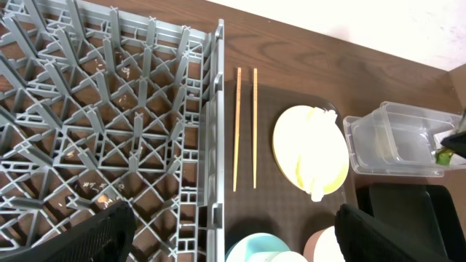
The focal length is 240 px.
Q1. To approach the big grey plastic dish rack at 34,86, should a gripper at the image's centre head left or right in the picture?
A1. left

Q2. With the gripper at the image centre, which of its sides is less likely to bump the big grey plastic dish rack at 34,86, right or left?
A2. right

